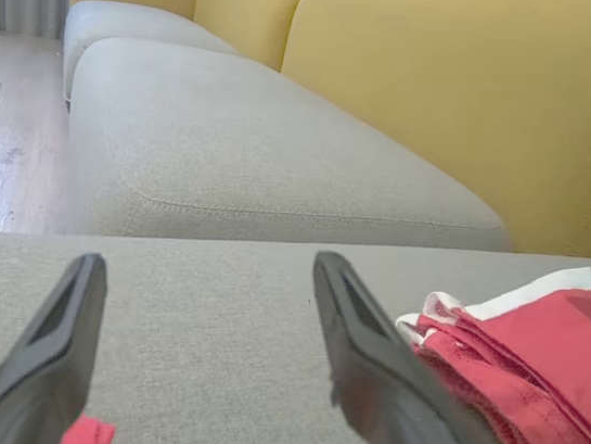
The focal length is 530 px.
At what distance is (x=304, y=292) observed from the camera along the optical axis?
35.7cm

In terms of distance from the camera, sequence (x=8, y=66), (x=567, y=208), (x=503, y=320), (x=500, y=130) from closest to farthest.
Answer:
1. (x=503, y=320)
2. (x=567, y=208)
3. (x=500, y=130)
4. (x=8, y=66)

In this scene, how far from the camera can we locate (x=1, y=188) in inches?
46.16

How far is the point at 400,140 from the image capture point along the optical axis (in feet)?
3.53

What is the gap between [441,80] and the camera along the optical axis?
0.99 metres

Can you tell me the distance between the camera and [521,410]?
23.3cm

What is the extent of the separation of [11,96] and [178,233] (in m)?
1.66

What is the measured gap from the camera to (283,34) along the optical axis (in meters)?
1.66

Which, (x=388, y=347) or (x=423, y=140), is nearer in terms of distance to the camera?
(x=388, y=347)

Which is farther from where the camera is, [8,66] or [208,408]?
[8,66]

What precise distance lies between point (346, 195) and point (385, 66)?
575mm

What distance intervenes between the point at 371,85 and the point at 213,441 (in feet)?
3.50

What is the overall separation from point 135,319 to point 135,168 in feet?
1.16

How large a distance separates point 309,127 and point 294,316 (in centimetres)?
56.2

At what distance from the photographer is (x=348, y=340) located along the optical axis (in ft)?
0.29

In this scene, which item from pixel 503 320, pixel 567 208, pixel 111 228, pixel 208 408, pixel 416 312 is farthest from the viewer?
pixel 567 208

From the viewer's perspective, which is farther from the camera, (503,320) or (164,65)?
(164,65)

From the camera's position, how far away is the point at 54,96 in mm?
1968

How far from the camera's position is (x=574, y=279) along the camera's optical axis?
1.145 feet

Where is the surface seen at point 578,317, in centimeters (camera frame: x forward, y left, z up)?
(30.6, -14.8, -5.1)

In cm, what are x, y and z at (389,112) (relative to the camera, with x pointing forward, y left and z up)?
(111.2, -18.5, 21.9)

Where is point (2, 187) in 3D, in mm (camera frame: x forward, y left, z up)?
(1185, 701, 84)

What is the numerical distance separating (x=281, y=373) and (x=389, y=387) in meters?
0.19
